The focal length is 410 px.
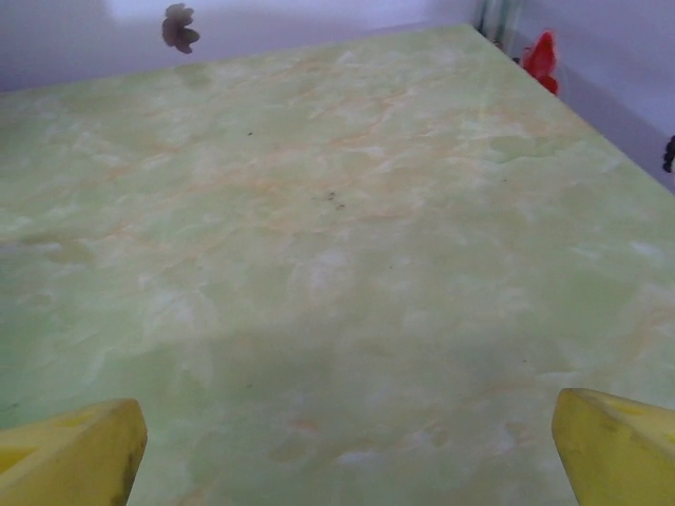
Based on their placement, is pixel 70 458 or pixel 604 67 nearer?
pixel 70 458

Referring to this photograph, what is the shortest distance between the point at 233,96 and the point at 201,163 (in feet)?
0.294

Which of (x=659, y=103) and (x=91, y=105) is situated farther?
(x=91, y=105)

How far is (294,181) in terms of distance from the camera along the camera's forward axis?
0.254 meters

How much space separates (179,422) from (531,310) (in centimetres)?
15.7

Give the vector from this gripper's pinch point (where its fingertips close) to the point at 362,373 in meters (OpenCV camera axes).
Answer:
(0.007, 0.013, 0.077)

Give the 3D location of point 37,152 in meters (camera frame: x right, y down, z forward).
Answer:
(-0.218, -0.073, 0.291)

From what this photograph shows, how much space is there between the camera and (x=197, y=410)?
0.162 m

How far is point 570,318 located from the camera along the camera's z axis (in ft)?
0.595

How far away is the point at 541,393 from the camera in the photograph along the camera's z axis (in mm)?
160

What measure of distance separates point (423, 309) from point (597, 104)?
28.7cm

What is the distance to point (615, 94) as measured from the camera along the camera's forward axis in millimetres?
330

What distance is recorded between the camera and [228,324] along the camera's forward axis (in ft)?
0.618

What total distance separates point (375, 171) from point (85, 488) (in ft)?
0.711

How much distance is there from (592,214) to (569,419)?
0.172 meters

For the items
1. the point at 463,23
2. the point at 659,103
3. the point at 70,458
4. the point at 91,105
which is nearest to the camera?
the point at 70,458

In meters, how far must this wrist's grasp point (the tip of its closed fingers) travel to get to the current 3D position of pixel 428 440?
0.073

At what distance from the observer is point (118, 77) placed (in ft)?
1.198

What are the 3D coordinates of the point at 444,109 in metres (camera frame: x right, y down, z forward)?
(0.077, -0.107, 0.303)

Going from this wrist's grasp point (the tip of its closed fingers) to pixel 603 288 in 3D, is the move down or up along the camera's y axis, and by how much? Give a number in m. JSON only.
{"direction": "up", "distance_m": 0.020}

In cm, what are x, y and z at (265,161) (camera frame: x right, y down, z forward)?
(-4.9, -6.0, 26.9)

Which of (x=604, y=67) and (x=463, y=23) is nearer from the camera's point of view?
(x=604, y=67)

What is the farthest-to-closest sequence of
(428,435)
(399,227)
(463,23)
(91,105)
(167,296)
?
(463,23), (91,105), (399,227), (167,296), (428,435)

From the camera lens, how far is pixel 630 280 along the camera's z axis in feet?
0.634

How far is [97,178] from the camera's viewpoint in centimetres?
26.7

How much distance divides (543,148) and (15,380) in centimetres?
31.2

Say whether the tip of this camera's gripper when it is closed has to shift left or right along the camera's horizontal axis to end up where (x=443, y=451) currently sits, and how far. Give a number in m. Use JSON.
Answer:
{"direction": "right", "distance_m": 0.036}
